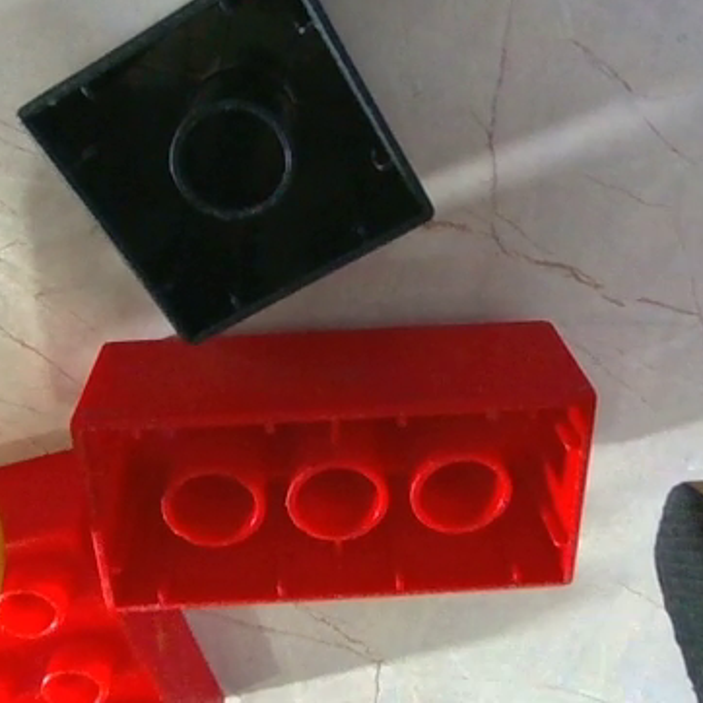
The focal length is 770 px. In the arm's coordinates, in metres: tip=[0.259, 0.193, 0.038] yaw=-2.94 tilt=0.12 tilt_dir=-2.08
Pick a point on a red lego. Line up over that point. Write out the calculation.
Red lego: pixel (393, 461)
Going straight down, the gripper lands at: (329, 491)
Error right in the image ~ 0.009 m
Error up in the image ~ 0.003 m
Image right, in the arm's axes = (cos(yaw), sin(yaw)) = (cos(-2.94), sin(-2.94)) = (-0.980, -0.200)
Image up, in the arm's axes = (-sin(yaw), cos(yaw)) = (0.200, -0.980)
Move = error right * image right + error up * image up = 0.009 * (-0.980, -0.200) + 0.003 * (0.200, -0.980) = (-0.008, -0.005) m
Goal = tip + move = (0.259, 0.193) + (-0.008, -0.005) = (0.251, 0.188) m
Length of the move = sqrt((-0.008)**2 + (-0.005)**2) = 0.009 m
Lined up to begin with (within 0.02 m)? 0.009 < 0.02, so yes
